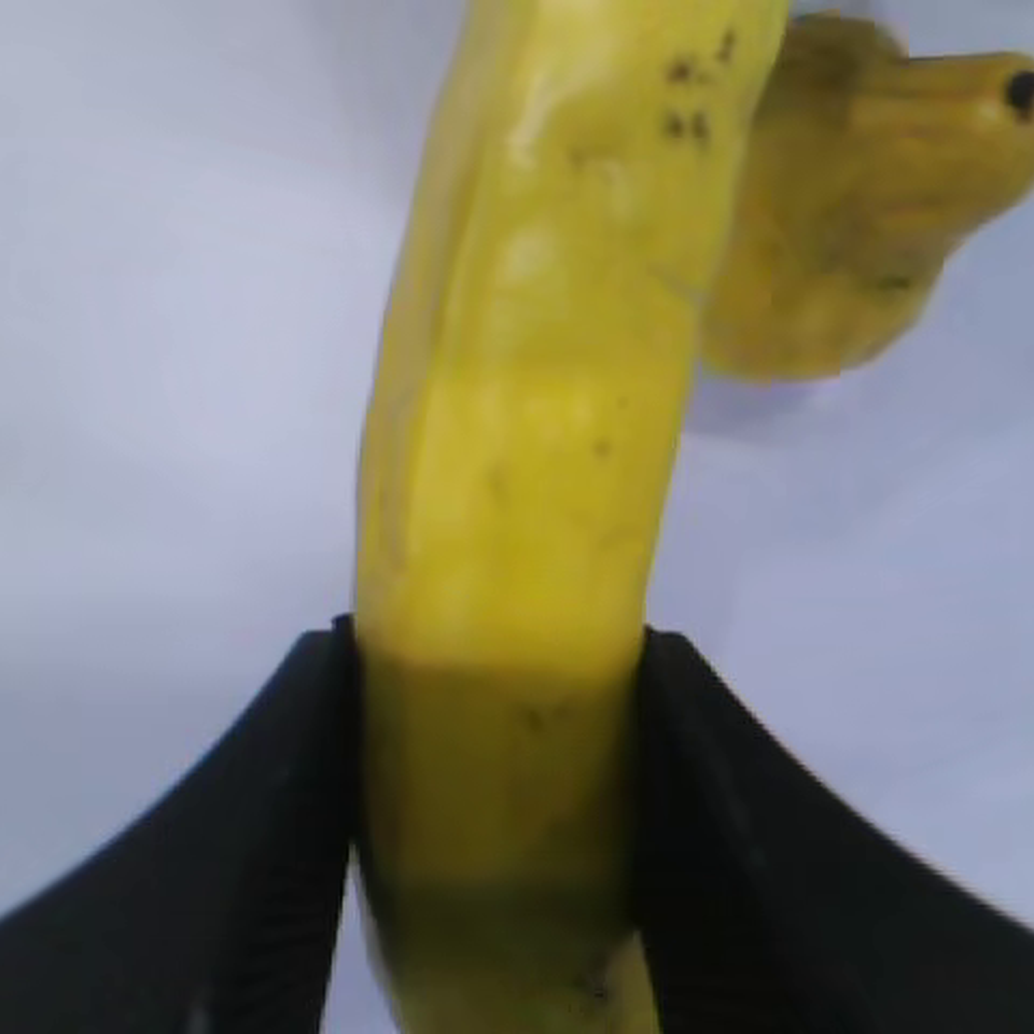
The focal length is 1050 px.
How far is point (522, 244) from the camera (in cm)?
9.2
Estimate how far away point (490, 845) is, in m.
0.10
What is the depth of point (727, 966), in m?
0.07
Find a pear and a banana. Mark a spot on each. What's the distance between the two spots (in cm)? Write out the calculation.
Pear: pixel (862, 194), depth ≈ 18.4 cm
Banana: pixel (528, 431), depth ≈ 9.4 cm
Difference in the image plane ≈ 7.5 cm
Depth difference = 18.4 - 9.4 = 9.0 cm
Straight-line distance = √(difference in the image plane² + depth difference²) = √(7.5² + 9.0²) = 11.7 cm
